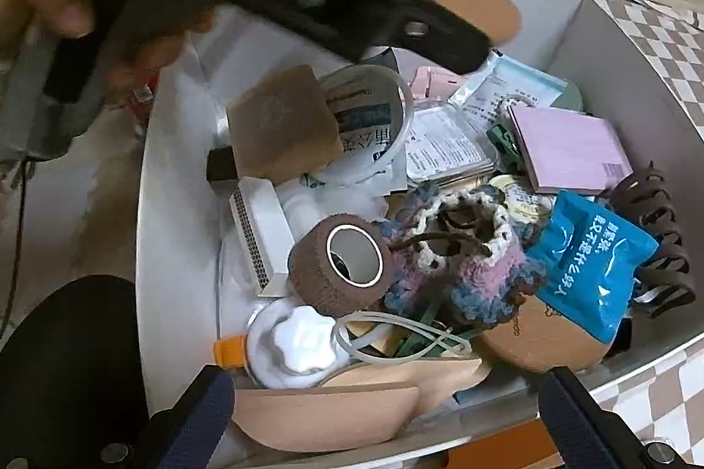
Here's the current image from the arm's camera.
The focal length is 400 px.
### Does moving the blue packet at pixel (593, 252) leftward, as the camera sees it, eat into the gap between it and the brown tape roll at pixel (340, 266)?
yes

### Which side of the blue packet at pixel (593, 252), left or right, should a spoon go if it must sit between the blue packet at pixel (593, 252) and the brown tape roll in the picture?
left

